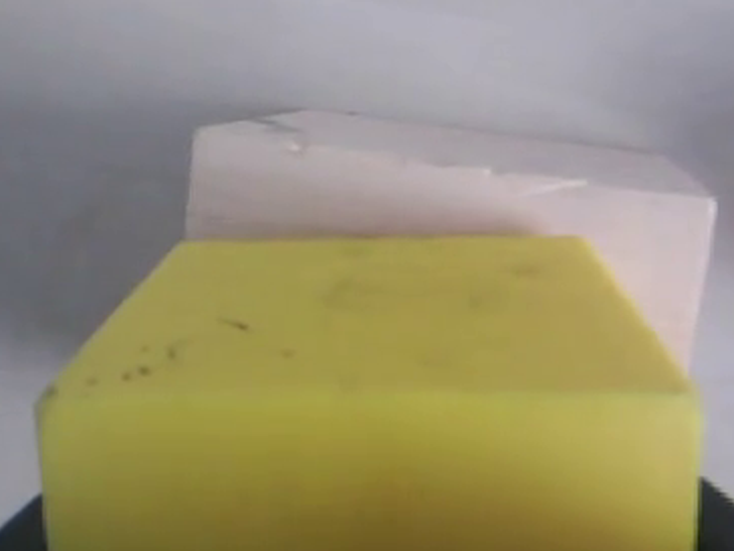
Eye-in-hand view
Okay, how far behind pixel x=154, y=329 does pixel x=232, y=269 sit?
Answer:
2.6 cm
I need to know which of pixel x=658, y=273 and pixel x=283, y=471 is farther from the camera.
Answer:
pixel x=658, y=273
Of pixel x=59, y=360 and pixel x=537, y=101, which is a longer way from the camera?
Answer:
pixel x=59, y=360
